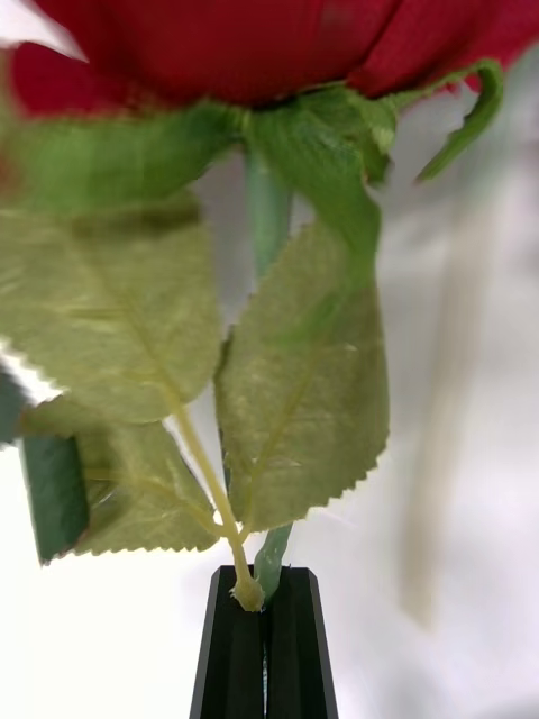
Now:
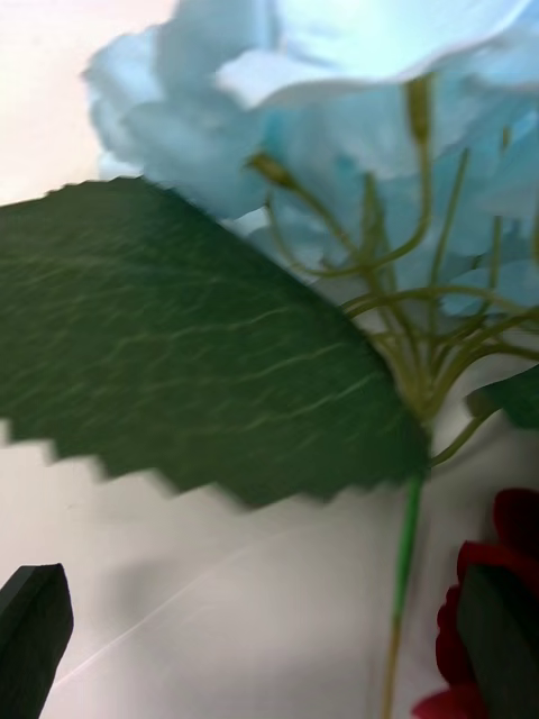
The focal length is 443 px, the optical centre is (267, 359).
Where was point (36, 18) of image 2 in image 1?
out of view
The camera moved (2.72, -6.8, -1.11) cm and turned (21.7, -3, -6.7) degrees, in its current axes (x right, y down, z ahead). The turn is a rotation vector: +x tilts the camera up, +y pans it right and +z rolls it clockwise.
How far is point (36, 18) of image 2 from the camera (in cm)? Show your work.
Match in image 1: out of view, so can't triangulate
Depth ≈ 14.7 cm
